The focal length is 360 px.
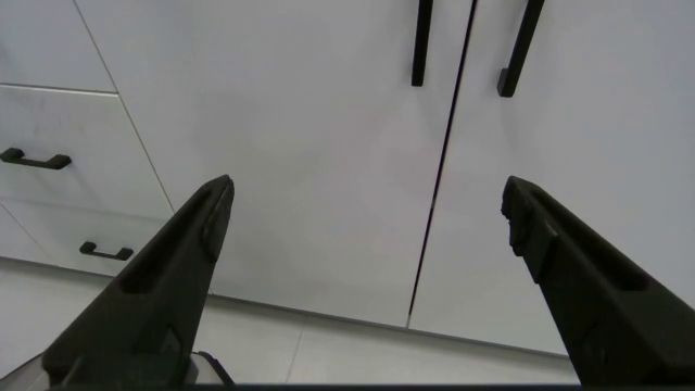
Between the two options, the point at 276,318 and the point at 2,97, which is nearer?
the point at 2,97

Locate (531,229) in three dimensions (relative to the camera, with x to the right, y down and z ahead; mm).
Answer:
(57, 10, 107)

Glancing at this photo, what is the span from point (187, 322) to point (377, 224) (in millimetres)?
414

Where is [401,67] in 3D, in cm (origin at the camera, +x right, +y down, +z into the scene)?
(5.3, -12.4, 33.3)

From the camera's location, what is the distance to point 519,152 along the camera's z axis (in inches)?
14.64

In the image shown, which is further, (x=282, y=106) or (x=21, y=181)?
(x=21, y=181)

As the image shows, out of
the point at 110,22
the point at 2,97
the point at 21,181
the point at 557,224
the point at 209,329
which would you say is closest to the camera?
the point at 557,224

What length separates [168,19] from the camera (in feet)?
1.127

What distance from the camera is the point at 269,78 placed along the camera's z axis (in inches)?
14.47

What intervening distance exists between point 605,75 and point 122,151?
576mm

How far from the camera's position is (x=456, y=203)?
0.438m

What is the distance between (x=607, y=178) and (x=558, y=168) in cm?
5.2

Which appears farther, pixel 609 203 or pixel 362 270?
pixel 362 270

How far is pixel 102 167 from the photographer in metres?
0.527

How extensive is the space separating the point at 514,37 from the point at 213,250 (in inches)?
12.04

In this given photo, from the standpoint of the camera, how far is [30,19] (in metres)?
0.375

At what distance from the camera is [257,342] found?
752 millimetres

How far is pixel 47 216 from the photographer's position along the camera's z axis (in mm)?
660

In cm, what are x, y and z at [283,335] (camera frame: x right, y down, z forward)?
(-13.1, 29.6, 75.9)

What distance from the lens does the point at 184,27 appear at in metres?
0.347

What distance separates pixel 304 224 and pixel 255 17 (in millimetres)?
286

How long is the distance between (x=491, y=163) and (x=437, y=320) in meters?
0.367

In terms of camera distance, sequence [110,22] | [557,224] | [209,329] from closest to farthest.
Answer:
[557,224] < [110,22] < [209,329]
